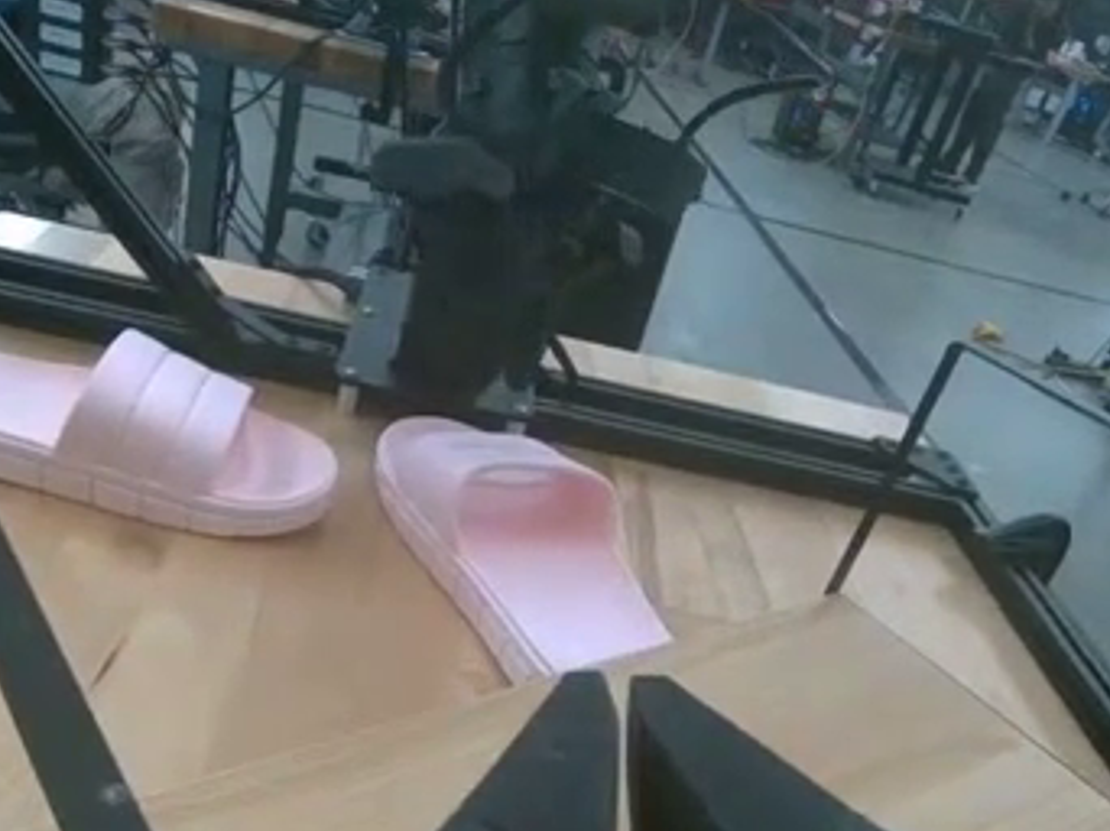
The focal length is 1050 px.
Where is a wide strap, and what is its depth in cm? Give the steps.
Pixel: (157, 417)
Endpoints: (85, 388), (226, 455)
Size in pixels = √((226 − 85)² + (455 − 388)²) = 156 px
Real size ≈ 6.9 cm
Depth = focal length × real size ÷ size in pixels = 1050 × 6.9 ÷ 156 = 46.4 cm
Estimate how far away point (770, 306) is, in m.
3.509
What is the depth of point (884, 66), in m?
4.493
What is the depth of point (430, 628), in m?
0.481
